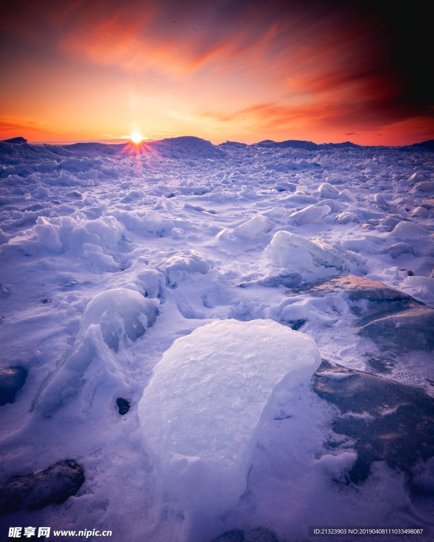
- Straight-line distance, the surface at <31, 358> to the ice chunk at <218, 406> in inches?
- The distance is about 30.3 inches.
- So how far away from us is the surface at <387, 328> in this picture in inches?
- 43.2 inches or so.
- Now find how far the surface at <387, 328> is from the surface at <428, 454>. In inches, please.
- Roughly 18.2 inches.
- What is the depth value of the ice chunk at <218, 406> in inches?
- The ice chunk at <218, 406> sits about 30.8 inches away.
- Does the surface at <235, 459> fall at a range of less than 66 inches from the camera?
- Yes.
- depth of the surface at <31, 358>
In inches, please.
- The depth is 42.9 inches.
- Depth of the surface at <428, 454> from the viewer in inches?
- 28.3 inches.
